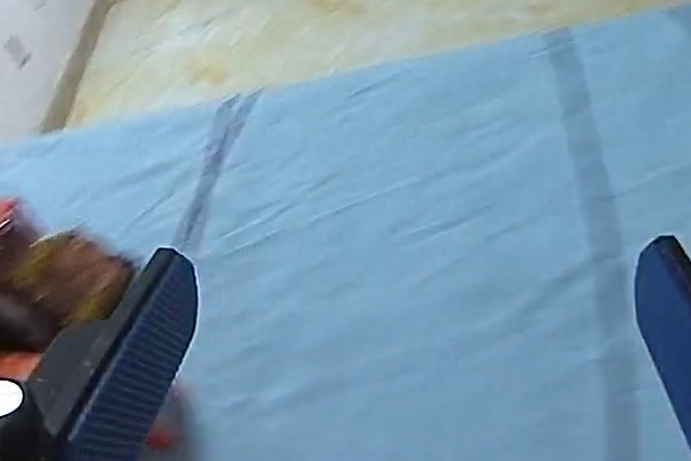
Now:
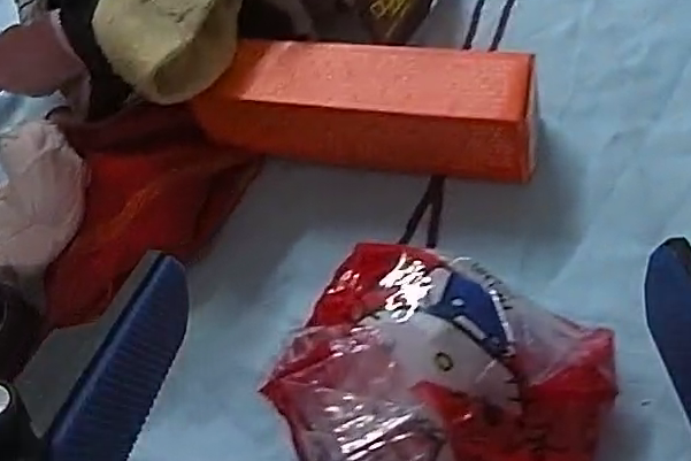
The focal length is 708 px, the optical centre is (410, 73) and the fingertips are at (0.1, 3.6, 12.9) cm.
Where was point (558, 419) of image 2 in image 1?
out of view
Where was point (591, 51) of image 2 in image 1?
[226, 335]
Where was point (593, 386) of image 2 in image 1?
out of view
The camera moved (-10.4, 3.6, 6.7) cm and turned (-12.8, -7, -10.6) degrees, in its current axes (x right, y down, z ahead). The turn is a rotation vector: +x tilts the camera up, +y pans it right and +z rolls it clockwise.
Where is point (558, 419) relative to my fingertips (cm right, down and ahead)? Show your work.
Same point in image 1: out of view, so can't triangulate
Depth by eye ≈ 11.2 cm
Right of the camera ≈ 2.6 cm
Down from the camera ≈ 6.1 cm
From the fingertips = (right, down, depth) − fingertips = (2.6, 6.1, 11.2) − (0.1, 3.6, 12.9) = (2.5, 2.5, -1.7) cm
Between the fingers? no
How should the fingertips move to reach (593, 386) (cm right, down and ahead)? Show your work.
Same point in image 1: out of view, so can't triangulate
Depth by eye ≈ 11.5 cm
Right of the camera ≈ 3.3 cm
Down from the camera ≈ 5.6 cm
From the fingertips = (right, down, depth) − fingertips = (3.3, 5.6, 11.5) − (0.1, 3.6, 12.9) = (3.2, 2.0, -1.4) cm
Between the fingers? maybe
